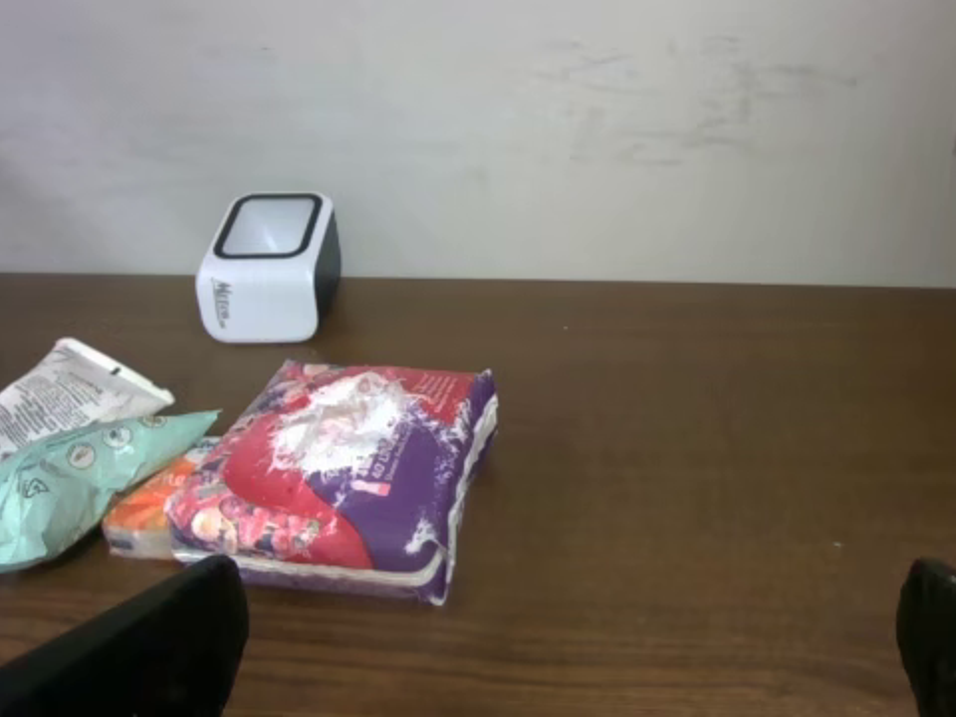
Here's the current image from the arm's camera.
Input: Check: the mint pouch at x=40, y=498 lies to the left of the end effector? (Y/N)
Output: Y
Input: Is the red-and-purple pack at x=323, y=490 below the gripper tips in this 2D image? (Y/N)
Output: N
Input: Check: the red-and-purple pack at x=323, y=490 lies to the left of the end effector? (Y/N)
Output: Y
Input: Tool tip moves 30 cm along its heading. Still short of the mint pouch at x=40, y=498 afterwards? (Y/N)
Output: N
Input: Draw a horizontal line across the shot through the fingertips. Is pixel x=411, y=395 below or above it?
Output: above
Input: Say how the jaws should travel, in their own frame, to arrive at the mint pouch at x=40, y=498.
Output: 23.7 cm to the left, 10.7 cm down, 16.2 cm forward
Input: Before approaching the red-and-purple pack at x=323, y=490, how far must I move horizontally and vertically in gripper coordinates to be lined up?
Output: 10.4 cm to the left, 9.6 cm down
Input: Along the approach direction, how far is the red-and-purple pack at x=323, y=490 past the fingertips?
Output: 15.5 cm
